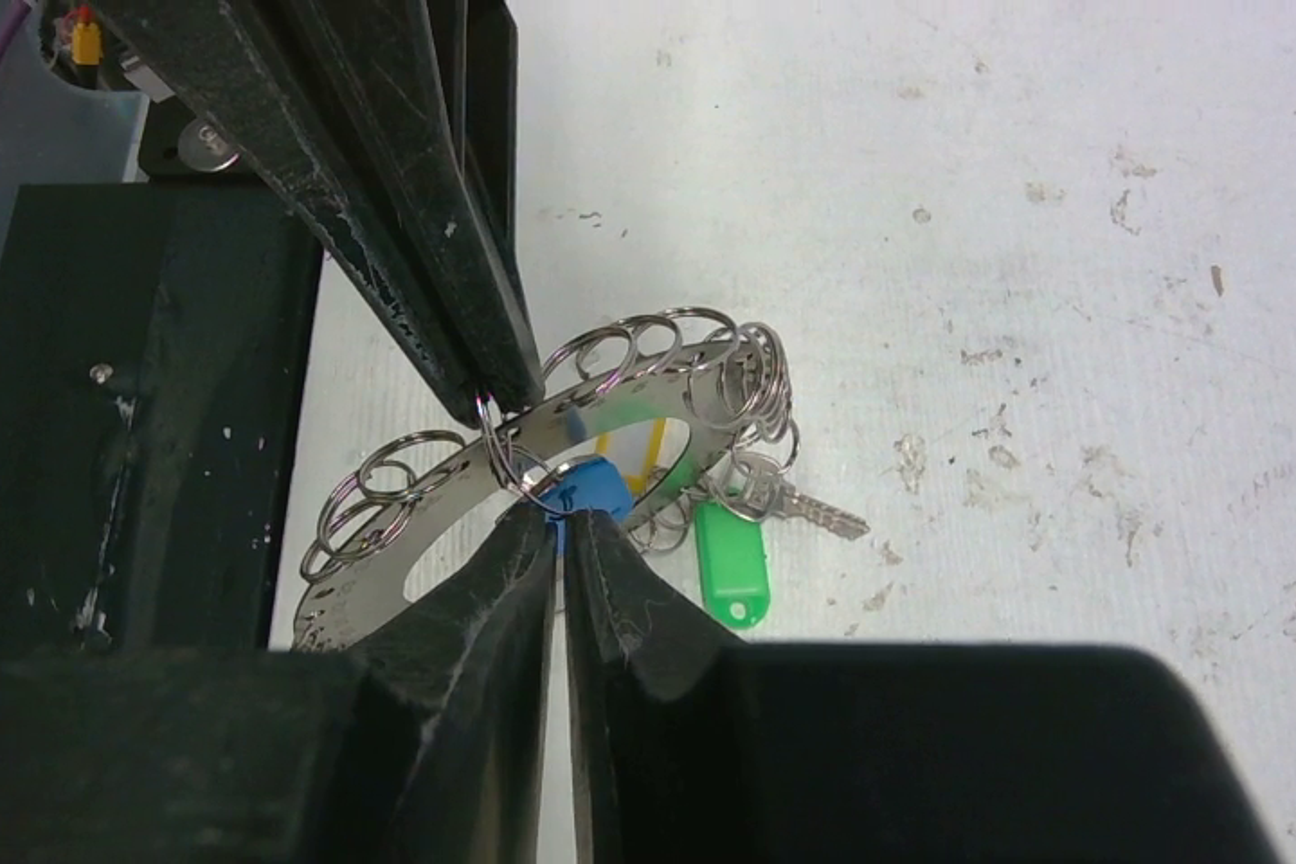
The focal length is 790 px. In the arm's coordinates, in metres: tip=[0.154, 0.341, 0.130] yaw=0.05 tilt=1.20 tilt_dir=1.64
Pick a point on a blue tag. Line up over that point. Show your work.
Blue tag: at (591, 490)
Going straight down, the gripper lands at: (556, 526)
Error right in the picture ≈ 0.006 m
Error up in the picture ≈ 0.006 m
Picture right, in the arm's axes = (cos(yaw), sin(yaw)) = (cos(0.05), sin(0.05)) = (0.999, 0.050)
Picture up, in the arm's axes = (-sin(yaw), cos(yaw)) = (-0.050, 0.999)
Move = error right × picture right + error up × picture up = 0.006 × (0.999, 0.050) + 0.006 × (-0.050, 0.999) = (0.006, 0.006) m
New position = tip + move = (0.154, 0.341) + (0.006, 0.006) = (0.160, 0.347) m
Distance to move = √(0.006² + 0.006²) = 0.008 m
Already lined up (within 0.02 m)? 0.008 < 0.02, so yes
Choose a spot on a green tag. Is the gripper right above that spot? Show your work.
Green tag: at (728, 539)
Going straight down, the gripper lands at: (556, 526)
Error right in the picture ≈ 0.048 m
Error up in the picture ≈ 0.019 m
Picture right, in the arm's axes = (cos(yaw), sin(yaw)) = (cos(0.05), sin(0.05)) = (0.999, 0.050)
Picture up, in the arm's axes = (-sin(yaw), cos(yaw)) = (-0.050, 0.999)
Move = error right × picture right + error up × picture up = 0.048 × (0.999, 0.050) + 0.019 × (-0.050, 0.999) = (0.047, 0.021) m
New position = tip + move = (0.154, 0.341) + (0.047, 0.021) = (0.201, 0.362) m
Distance to move = √(0.047² + 0.021²) = 0.051 m
Lined up (within 0.02 m)? 0.051 ≥ 0.02, so no
